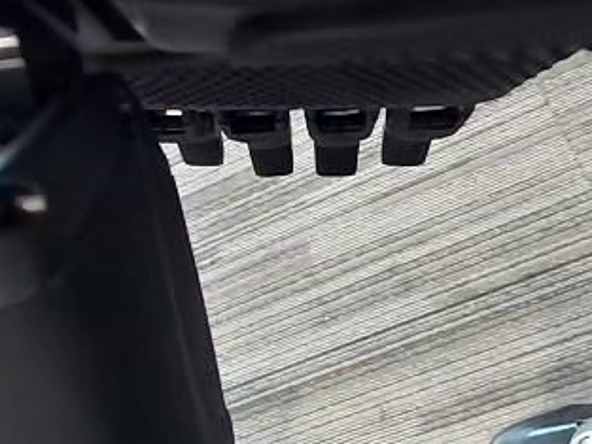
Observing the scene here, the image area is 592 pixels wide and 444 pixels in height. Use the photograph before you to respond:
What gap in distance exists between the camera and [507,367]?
0.58m

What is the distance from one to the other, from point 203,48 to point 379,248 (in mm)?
591

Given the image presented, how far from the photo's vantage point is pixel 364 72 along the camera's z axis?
72 mm

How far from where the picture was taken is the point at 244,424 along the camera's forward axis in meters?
0.62

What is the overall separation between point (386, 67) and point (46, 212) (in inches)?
1.73

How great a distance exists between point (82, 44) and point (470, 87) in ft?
0.16

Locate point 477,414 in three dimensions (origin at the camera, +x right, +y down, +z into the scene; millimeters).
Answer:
(185, 197, 576)

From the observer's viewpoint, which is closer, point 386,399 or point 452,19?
point 452,19

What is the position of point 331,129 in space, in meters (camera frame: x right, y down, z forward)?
(0.007, -0.019, 0.118)

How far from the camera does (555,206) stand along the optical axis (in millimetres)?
607

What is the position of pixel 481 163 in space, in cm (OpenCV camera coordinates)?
(20.3, -6.3, 63.4)

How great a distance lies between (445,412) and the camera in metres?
0.58

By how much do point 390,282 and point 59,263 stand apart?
23.49 inches

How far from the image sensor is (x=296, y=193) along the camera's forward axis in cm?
67.3

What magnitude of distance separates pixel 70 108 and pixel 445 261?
0.60 meters

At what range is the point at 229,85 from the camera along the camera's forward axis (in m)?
0.07

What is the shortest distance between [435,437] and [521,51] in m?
0.58

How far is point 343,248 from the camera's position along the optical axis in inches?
25.38

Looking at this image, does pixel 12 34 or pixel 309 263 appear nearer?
pixel 12 34

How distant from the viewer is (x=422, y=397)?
1.935 ft

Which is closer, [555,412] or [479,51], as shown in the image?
[479,51]
